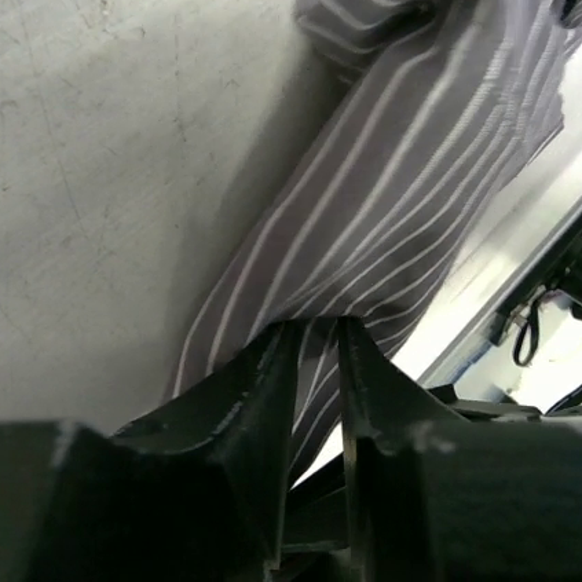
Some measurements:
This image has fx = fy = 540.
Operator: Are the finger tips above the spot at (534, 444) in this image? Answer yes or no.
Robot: Yes.
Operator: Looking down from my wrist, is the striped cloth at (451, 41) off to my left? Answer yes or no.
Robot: No.
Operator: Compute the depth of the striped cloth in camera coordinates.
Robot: 101 mm.
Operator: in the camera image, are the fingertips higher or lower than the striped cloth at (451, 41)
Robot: Lower.
